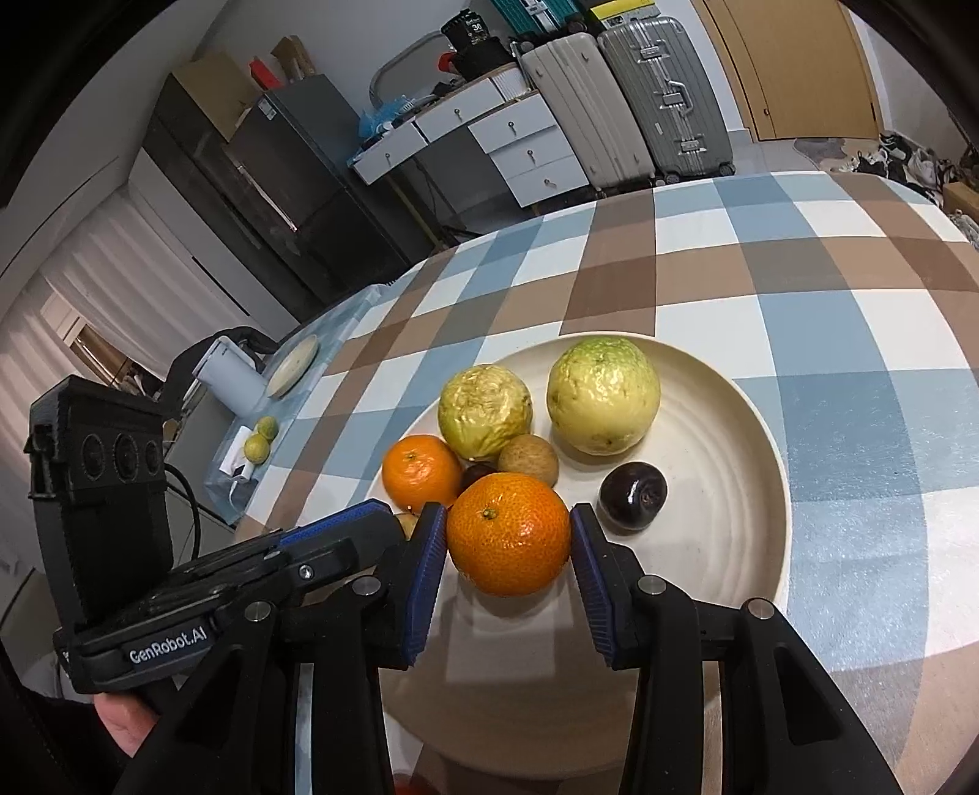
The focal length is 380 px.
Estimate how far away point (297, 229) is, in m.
1.947
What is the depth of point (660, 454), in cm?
15.3
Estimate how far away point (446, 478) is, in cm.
18.1
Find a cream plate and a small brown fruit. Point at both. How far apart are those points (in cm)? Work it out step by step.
Cream plate: pixel (511, 691), depth ~ 12.3 cm
Small brown fruit: pixel (528, 454), depth ~ 16.2 cm
Offset in the image plane ~ 9.4 cm
Depth offset = 16.2 - 12.3 = 3.9 cm
Straight-line distance = sqrt(offset in the image plane**2 + depth offset**2) = sqrt(9.4**2 + 3.9**2) = 10.2 cm
